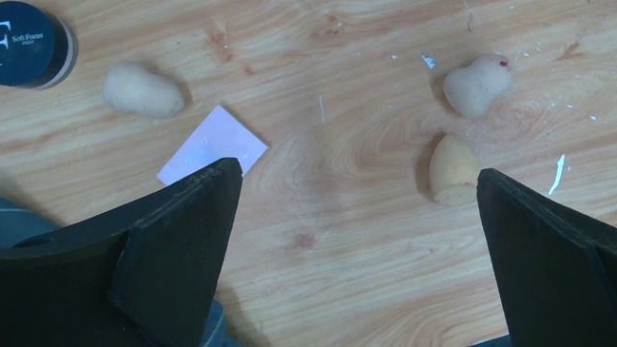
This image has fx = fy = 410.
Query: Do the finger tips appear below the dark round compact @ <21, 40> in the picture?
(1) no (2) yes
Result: (2) yes
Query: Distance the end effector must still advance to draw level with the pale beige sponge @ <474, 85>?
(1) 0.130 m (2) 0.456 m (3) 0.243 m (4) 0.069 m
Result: (1) 0.130 m
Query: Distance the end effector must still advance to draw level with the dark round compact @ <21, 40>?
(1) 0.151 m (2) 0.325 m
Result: (1) 0.151 m
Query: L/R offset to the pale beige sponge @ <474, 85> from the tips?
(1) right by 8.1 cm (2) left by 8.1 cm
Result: (1) right by 8.1 cm
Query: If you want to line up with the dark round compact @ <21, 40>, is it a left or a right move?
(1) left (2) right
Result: (1) left
